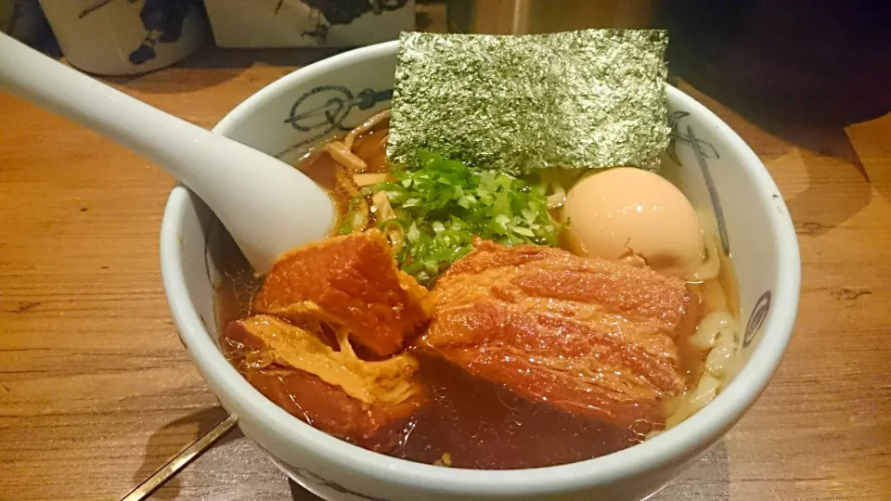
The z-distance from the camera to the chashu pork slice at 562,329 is 265 millimeters.
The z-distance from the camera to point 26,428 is 291 millimeters.
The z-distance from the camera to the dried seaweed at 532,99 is 321 millimeters.
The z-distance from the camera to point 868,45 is 353 millimeters.
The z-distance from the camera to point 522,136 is 321 millimeters.
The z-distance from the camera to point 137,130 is 258 millimeters.
